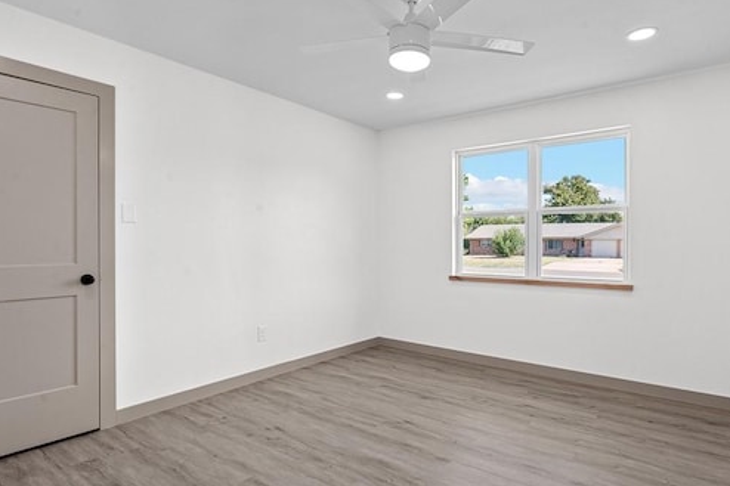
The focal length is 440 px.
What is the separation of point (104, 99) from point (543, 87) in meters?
3.40

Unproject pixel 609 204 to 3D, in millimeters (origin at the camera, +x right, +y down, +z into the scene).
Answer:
(2196, -344, 3809)

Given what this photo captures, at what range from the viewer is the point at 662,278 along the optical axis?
136 inches

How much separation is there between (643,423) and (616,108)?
2563mm

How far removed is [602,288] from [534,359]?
943 millimetres

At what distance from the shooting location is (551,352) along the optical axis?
4.04m

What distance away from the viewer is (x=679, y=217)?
339 cm

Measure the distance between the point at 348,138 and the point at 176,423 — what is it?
332 centimetres

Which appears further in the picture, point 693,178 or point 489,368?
point 489,368

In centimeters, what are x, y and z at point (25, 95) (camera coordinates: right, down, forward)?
(-202, -88, 283)

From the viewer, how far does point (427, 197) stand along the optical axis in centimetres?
502

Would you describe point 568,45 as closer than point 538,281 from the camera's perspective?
Yes

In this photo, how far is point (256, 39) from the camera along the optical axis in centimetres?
307

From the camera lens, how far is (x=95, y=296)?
3.08 metres

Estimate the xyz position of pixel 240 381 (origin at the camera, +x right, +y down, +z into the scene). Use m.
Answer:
(-1.08, 1.21, 3.93)

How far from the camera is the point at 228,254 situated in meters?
3.91

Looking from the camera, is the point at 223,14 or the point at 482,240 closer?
the point at 223,14

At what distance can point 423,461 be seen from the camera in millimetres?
2521

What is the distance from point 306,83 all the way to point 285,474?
302 centimetres

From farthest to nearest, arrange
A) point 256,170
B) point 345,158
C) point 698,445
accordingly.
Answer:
1. point 345,158
2. point 256,170
3. point 698,445

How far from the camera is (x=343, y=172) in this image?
5.04 m

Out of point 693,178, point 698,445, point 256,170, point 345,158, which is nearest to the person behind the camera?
point 698,445

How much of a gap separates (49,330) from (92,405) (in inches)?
22.7
